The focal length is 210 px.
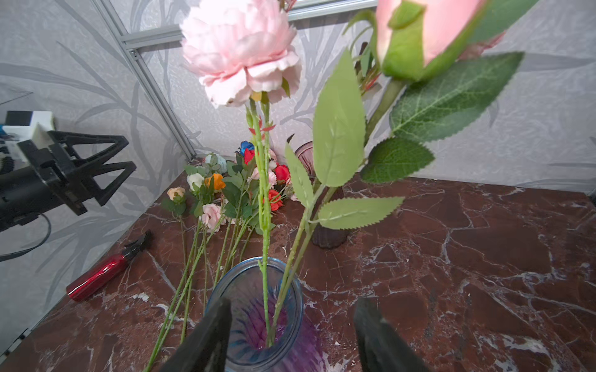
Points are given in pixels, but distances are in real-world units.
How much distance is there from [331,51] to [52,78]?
693 millimetres

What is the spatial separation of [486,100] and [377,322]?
0.309 feet

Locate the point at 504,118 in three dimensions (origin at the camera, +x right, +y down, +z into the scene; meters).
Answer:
(0.453, -0.137, 0.442)

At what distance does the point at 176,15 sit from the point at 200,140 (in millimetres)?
390

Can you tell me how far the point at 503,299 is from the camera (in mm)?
355

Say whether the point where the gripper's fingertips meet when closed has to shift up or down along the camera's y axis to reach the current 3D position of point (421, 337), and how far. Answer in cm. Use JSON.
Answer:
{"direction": "down", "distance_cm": 17.9}

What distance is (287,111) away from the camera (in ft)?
2.044

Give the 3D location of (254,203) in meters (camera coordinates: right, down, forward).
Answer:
(-0.093, 0.039, 0.549)

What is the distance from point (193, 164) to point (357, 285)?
0.720m

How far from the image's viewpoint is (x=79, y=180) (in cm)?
27.4

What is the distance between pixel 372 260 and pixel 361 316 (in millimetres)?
396

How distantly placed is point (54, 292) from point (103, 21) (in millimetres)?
727

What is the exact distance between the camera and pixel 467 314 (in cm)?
35.1

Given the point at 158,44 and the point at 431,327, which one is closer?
the point at 431,327

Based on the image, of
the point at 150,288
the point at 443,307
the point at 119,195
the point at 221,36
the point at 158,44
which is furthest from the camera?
the point at 119,195

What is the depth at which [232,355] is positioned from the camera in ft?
0.643

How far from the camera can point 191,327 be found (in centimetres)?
41.8

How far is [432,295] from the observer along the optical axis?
1.241ft

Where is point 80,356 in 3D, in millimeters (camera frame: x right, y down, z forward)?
(-421, 319, 420)

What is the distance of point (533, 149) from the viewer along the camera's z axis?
18.07 inches

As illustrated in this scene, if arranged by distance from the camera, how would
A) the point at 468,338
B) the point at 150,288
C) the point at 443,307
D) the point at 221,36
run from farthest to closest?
1. the point at 150,288
2. the point at 443,307
3. the point at 468,338
4. the point at 221,36

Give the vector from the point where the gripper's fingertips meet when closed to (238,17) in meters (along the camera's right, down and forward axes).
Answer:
(-0.025, -0.132, 0.013)

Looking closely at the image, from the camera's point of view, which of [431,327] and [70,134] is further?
[431,327]

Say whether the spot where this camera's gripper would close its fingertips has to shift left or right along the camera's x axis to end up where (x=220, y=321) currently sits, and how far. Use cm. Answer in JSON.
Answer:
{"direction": "left", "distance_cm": 2.5}

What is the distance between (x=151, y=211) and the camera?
68.2cm

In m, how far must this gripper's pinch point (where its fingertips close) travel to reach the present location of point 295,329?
0.120
